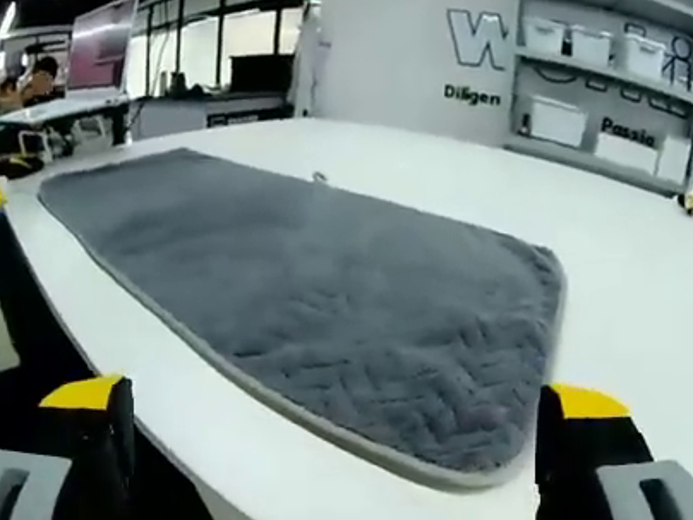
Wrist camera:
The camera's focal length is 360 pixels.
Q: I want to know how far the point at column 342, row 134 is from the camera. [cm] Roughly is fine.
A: 102 cm, roughly.
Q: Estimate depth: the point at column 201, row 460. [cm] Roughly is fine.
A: Its depth is about 14 cm.
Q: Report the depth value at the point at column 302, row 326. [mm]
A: Depth: 237 mm.
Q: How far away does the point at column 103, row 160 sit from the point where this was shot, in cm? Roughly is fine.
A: I'd estimate 62 cm.
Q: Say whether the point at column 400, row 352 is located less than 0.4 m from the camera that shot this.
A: yep
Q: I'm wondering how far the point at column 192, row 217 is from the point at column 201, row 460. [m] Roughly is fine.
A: My estimate is 0.30 m.
